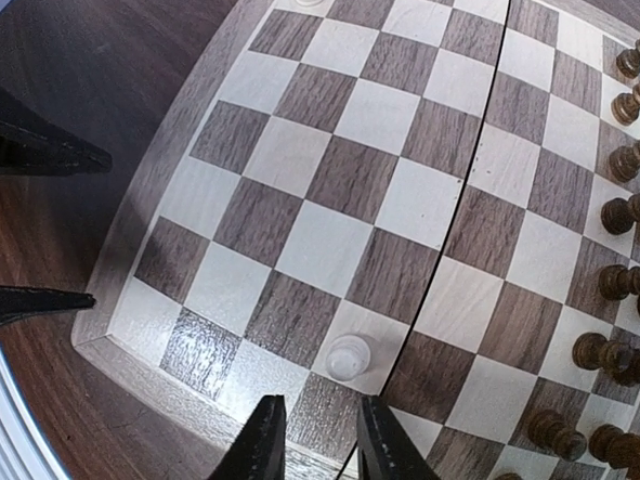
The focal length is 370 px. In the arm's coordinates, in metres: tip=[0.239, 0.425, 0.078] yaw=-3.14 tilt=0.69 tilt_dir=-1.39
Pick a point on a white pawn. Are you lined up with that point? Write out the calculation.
White pawn: pixel (349, 352)
Going straight down, the gripper lands at: (336, 387)
Error right in the image ≈ 0.005 m
Error up in the image ≈ 0.014 m
Image right, in the arm's axes = (cos(yaw), sin(yaw)) = (cos(-3.14), sin(-3.14)) = (-1.000, -0.002)
Image up, in the arm's axes = (-sin(yaw), cos(yaw)) = (0.002, -1.000)
Move = error right · image right + error up · image up = 0.005 · (-1.000, -0.002) + 0.014 · (0.002, -1.000) = (-0.005, -0.014) m
Goal = tip + move = (0.239, 0.425) + (-0.005, -0.014) = (0.234, 0.411) m
Length of the move = √((-0.005)² + (-0.014)²) = 0.015 m
Lined up (within 0.02 m)? 0.015 < 0.02, so yes
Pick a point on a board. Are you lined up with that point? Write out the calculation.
Board: pixel (390, 179)
Going straight down, the gripper lands at: (336, 387)
Error right in the image ≈ 0.024 m
Error up in the image ≈ 0.081 m
Image right, in the arm's axes = (cos(yaw), sin(yaw)) = (cos(-3.14), sin(-3.14)) = (-1.000, -0.002)
Image up, in the arm's axes = (-sin(yaw), cos(yaw)) = (0.002, -1.000)
Move = error right · image right + error up · image up = 0.024 · (-1.000, -0.002) + 0.081 · (0.002, -1.000) = (-0.024, -0.081) m
Goal = tip + move = (0.239, 0.425) + (-0.024, -0.081) = (0.215, 0.344) m
Length of the move = √((-0.024)² + (-0.081)²) = 0.084 m
Lined up (within 0.02 m)? 0.084 ≥ 0.02, so no
